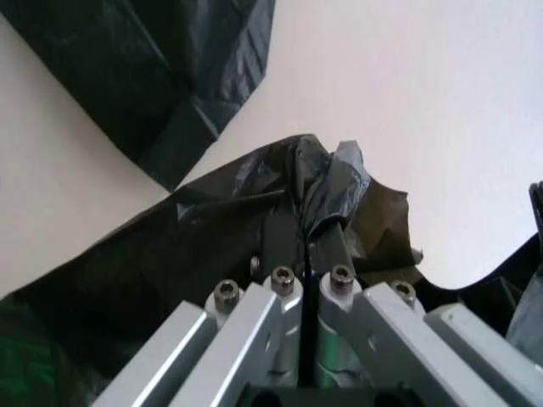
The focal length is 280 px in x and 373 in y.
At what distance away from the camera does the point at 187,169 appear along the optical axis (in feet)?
1.41

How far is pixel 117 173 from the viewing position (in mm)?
433

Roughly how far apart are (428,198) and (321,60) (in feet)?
1.25

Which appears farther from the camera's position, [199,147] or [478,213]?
[478,213]

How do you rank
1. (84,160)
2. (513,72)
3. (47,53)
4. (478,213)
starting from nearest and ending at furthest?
(47,53)
(84,160)
(513,72)
(478,213)

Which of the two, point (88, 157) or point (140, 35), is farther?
point (88, 157)

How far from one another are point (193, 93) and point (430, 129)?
0.51 m

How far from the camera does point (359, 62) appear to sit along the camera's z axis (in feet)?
1.64

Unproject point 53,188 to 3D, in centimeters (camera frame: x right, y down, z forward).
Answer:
(-32.9, -1.9, 41.0)

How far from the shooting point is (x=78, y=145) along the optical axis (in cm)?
39.7

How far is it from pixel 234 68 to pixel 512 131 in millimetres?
615

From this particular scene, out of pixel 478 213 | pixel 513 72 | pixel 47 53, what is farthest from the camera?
pixel 478 213

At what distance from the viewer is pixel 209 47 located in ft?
1.22

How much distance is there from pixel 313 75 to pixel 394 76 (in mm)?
180

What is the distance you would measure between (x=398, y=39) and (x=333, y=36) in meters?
0.14

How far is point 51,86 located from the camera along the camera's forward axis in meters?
0.36

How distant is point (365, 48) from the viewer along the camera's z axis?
49.1 cm

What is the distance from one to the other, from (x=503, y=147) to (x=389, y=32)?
36.3cm

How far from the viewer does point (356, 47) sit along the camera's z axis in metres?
0.48

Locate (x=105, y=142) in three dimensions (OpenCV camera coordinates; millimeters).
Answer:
(-247, -71, 409)

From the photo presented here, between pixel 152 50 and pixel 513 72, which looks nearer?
pixel 152 50

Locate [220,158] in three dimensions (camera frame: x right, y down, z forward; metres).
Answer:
(-0.085, -0.061, 0.475)

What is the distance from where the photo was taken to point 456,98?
56.5 cm
